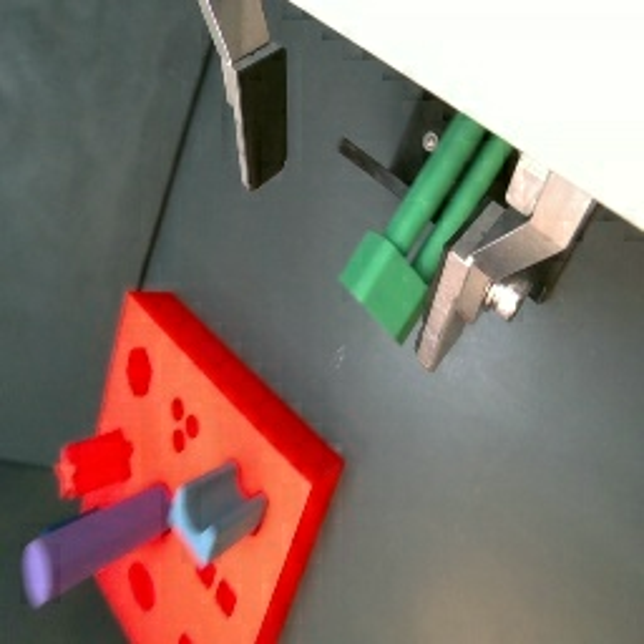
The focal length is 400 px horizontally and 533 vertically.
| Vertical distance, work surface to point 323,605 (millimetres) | 0 |
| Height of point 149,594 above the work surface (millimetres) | 40 |
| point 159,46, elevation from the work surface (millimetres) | 36 |
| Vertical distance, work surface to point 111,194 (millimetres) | 41 |
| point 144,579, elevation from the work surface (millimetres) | 38 |
